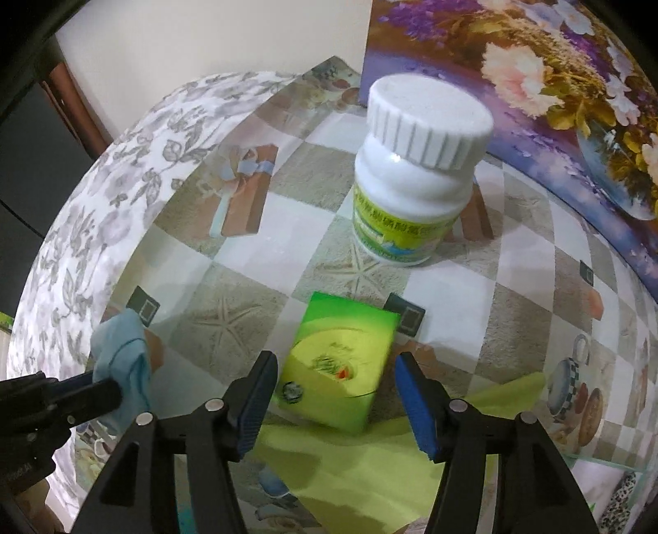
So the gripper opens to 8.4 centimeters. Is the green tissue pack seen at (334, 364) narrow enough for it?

yes

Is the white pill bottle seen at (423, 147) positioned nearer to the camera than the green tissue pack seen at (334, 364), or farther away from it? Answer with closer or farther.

closer

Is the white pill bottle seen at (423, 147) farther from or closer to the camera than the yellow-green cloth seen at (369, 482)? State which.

closer

